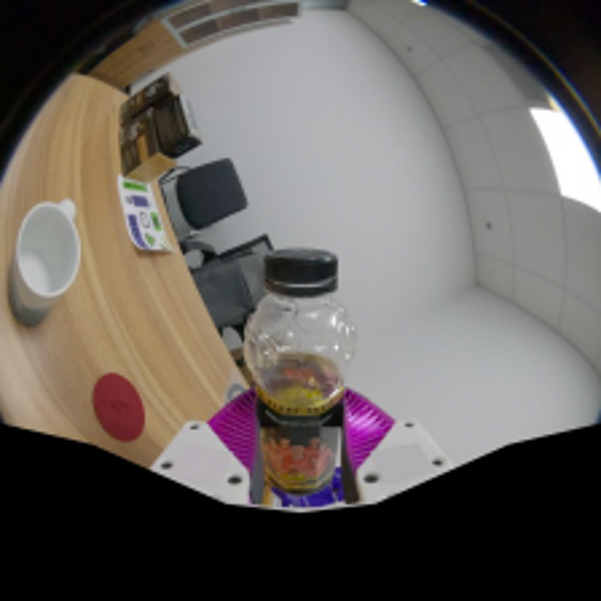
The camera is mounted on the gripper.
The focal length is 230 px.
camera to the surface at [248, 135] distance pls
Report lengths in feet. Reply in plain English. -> I'd estimate 4.4 feet.
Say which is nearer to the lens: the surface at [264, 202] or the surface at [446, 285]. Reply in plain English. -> The surface at [264, 202] is closest.
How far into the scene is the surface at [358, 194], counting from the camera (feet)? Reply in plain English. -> About 5.0 feet.
